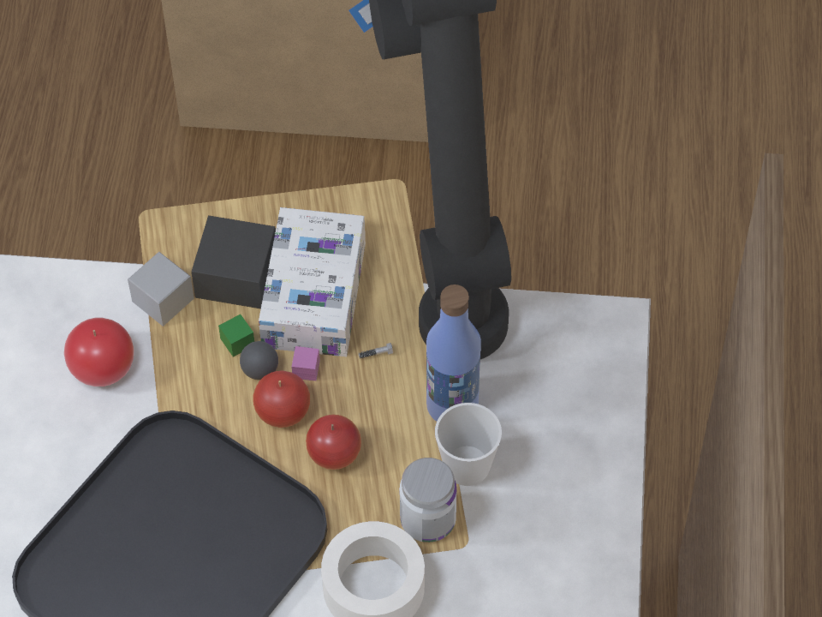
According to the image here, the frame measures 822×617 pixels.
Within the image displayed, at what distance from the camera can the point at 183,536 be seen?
2.551m

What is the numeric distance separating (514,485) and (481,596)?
0.142m

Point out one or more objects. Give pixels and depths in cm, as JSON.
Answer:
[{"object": "box", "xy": [233, 261], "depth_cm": 267.8}, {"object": "cube", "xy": [235, 334], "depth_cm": 265.9}]

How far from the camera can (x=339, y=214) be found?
8.891 feet

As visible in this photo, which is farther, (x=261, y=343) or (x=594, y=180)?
(x=594, y=180)

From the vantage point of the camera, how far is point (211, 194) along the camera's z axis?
11.998ft

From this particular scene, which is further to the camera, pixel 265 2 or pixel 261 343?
pixel 265 2

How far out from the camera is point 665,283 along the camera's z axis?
3.564 meters

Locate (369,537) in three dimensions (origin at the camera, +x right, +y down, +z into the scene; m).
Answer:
(-0.045, 0.250, 2.502)

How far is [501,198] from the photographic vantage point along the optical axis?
3650 mm

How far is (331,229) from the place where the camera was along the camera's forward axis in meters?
2.699

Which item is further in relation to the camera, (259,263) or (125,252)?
(125,252)

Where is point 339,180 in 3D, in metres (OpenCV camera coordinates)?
(-0.115, -0.205, 3.671)

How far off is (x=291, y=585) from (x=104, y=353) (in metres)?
0.345

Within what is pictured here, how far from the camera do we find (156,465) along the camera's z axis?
259.8 cm

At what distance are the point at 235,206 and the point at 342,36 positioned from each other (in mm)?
768

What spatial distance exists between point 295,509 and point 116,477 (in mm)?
209

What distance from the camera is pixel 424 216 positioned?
363.3cm
